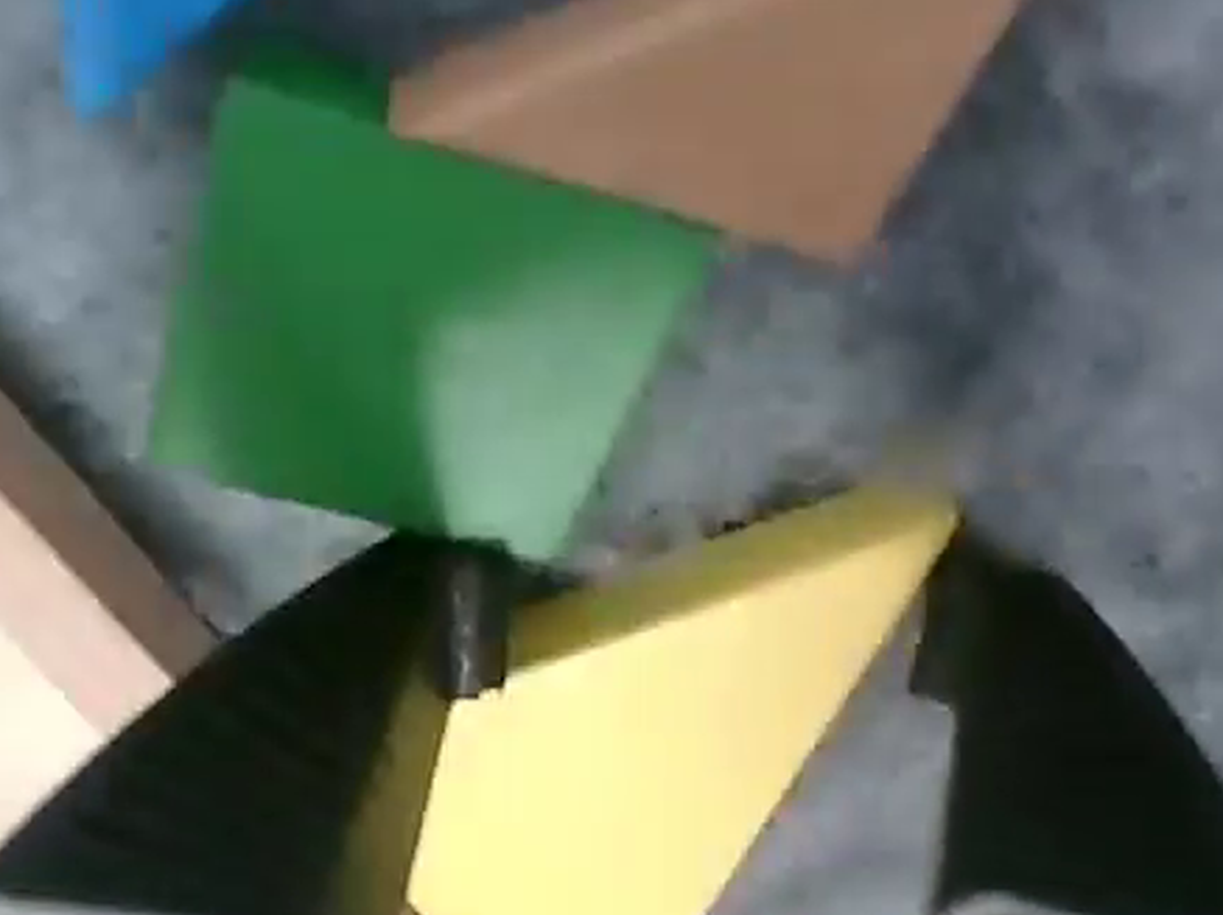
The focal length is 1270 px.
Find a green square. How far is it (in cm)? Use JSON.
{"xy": [415, 334], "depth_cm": 10.3}
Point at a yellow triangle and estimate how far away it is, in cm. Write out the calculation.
Location: (625, 793)
Opposite edges: (524, 612), (786, 794)
Span in pixels = √((786 − 524)² + (794 − 612)²) = 319 px
Real span ≈ 3.4 cm
Depth = focal length × real span / span in pixels = 1270 × 3.4 / 319 = 13.5 cm
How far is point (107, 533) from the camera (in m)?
0.12
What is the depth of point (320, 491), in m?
0.11
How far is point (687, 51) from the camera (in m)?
0.09
